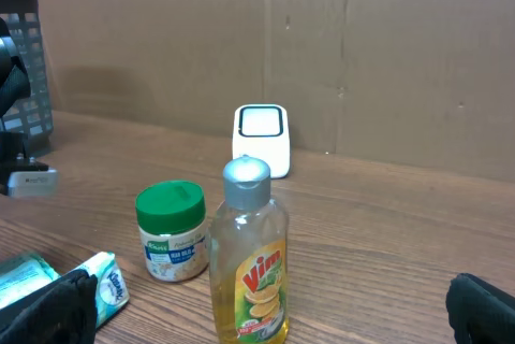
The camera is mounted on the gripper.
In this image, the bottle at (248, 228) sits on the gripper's left.
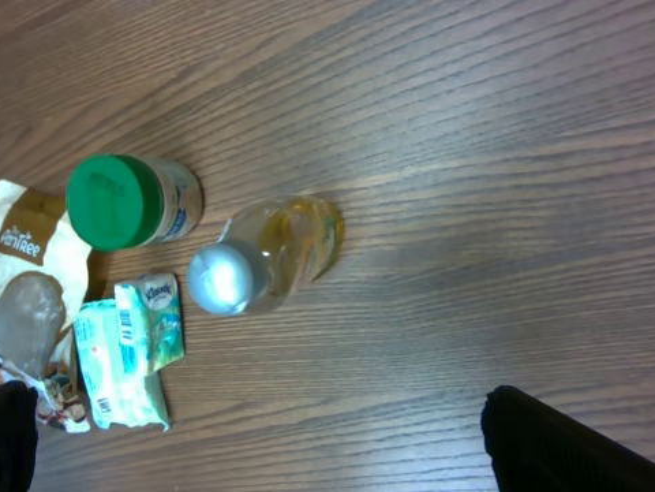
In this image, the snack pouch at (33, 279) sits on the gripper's left.
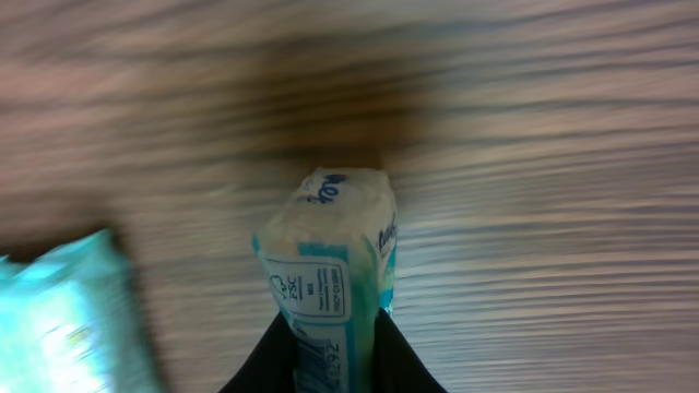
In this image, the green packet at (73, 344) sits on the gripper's left.
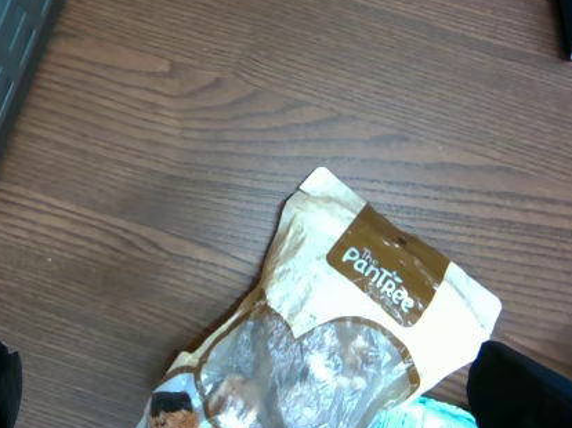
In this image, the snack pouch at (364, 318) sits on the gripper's right.
